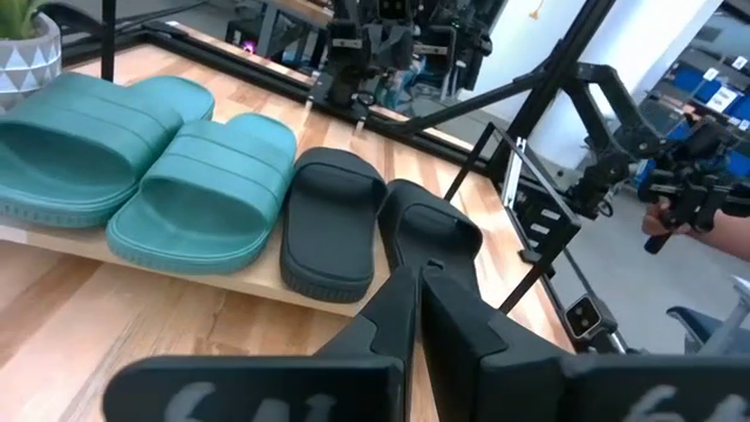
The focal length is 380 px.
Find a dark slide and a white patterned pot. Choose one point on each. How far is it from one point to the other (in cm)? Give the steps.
Dark slide: pixel (336, 191), depth: about 37.5 cm
White patterned pot: pixel (29, 56), depth: about 28.9 cm
Difference in the image plane: about 24.7 cm
Depth difference = 37.5 - 28.9 = 8.6 cm
Total distance = sqrt(difference in the image plane^2 + depth difference^2) = sqrt(24.7^2 + 8.6^2) = 26.2 cm
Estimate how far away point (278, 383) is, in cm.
3.5
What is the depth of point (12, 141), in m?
0.264
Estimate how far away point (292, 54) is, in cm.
302.5
